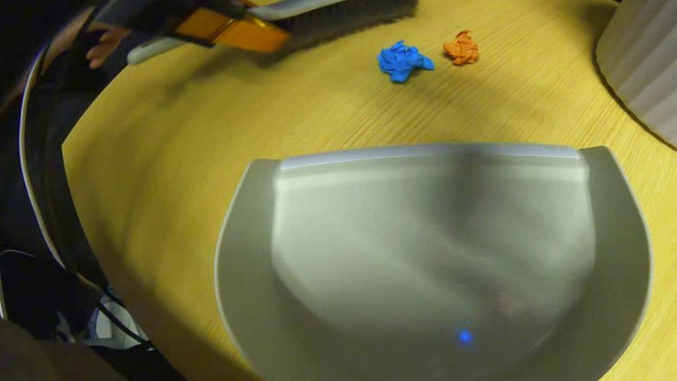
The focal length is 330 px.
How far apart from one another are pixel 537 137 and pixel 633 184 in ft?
0.301

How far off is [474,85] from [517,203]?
0.488 ft

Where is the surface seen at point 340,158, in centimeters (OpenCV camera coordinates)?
(0.1, -2.2, 19.0)

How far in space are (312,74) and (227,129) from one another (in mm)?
101

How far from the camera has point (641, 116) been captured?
17.8 cm

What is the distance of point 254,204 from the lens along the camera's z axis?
18.3 centimetres

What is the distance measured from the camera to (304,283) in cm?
17.0

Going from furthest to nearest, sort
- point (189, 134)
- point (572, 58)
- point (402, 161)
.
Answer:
point (189, 134) → point (572, 58) → point (402, 161)

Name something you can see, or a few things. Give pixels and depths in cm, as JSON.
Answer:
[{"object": "blue paper wad", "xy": [403, 61], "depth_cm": 25.5}, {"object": "orange paper wad", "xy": [460, 48], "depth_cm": 24.8}]

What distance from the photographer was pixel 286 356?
0.129 m

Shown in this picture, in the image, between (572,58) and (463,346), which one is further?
(572,58)

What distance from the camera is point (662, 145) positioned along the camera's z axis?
17.1 cm

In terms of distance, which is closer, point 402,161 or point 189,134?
point 402,161

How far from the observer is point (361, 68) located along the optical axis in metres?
0.289

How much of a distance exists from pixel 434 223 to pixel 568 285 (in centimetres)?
8.2

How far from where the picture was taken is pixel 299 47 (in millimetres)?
332

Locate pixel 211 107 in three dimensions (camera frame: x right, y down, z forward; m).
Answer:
(-0.151, -0.113, 0.338)

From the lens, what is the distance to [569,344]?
0.324 feet
